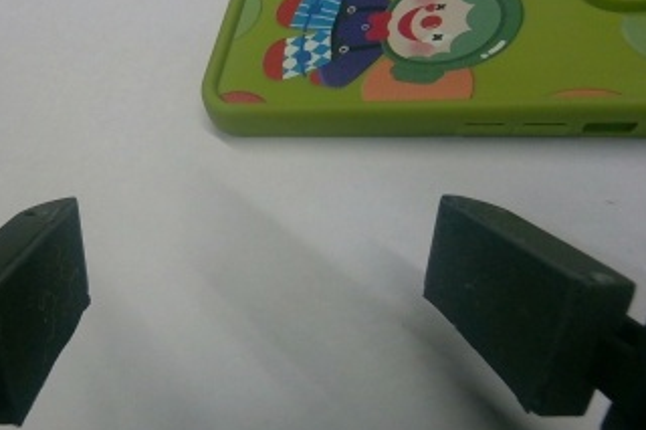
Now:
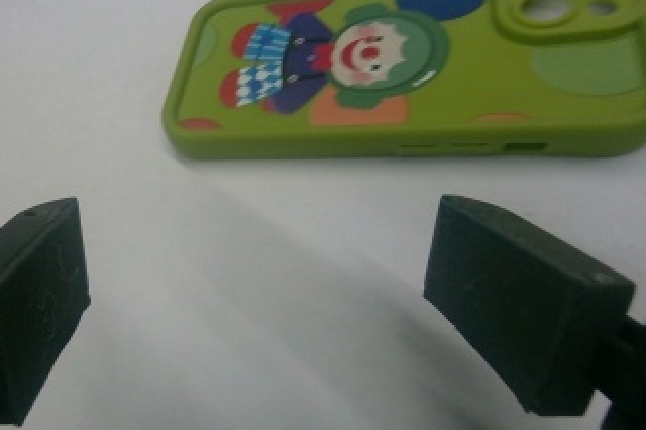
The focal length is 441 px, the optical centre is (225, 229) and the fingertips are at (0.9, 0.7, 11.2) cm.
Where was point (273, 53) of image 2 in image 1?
[323, 22]
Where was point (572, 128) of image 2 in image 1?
out of view
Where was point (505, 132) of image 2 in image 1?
[586, 110]
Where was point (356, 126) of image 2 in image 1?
[414, 101]
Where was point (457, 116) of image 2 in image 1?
[530, 91]
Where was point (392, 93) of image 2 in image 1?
[456, 66]
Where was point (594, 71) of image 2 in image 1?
out of view
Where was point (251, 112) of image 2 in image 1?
[298, 85]
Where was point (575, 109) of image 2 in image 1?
out of view
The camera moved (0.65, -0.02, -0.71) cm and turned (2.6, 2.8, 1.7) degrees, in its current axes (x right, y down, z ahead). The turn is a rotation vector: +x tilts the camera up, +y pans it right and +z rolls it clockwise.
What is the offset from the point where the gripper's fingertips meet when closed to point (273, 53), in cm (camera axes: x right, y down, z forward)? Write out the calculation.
Match in image 1: (323, 22)
Lens distortion: small
Without the rotation = (323, 22) rotated by (-2.6, -2.8, -1.7) degrees = (293, 45)
Disparity in x = 293 - 273 = 20 px
Pixels from centre = 293 - 225 = 68 px
Depth = (focal length * move right - pixels from centre * move ahead) / disparity = (441 * 0.65 - 68 * (-0.71)) / 20 = (286.65 - (-48.28)) / 20 = 334.93 / 20 = 16.7 cm
Right of the camera = (x - centre x) * depth / focal length = (273 - 225) * 16.7 / 441 = 1.8 cm
Down from the camera = (y - centre y) * depth / focal length = (53 - 229) * 16.7 / 441 = -6.7 cm
Offset = (right, down, depth) - fingertips = (1.8, -6.7, 16.7) - (0.9, 0.7, 11.2) = (0.9, -7.4, 5.5) cm
Would closing now pinch that exact spot? no
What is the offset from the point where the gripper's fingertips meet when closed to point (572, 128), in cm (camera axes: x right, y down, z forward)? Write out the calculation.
Match in image 1: out of view, so can't triangulate
Depth by eye: about 11.7 cm
Right of the camera = (x - centre x) * depth / focal length = (572 - 225) * 11.7 / 441 = 9.2 cm
Down from the camera = (y - centre y) * depth / focal length = (128 - 229) * 11.7 / 441 = -2.7 cm
Offset = (right, down, depth) - fingertips = (9.2, -2.7, 11.7) - (0.9, 0.7, 11.2) = (8.3, -3.4, 0.5) cm
Would closing now pinch that exact spot? no
